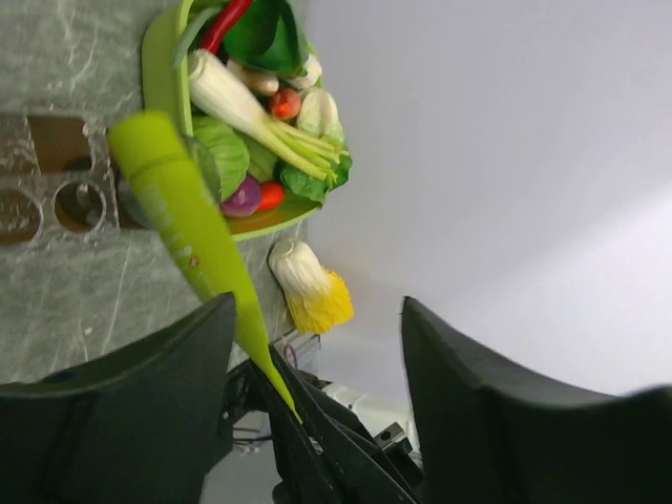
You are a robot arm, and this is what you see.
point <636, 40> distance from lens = 65.3 centimetres.
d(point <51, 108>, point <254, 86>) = 23.5 centimetres.
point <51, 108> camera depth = 35.7 centimetres.
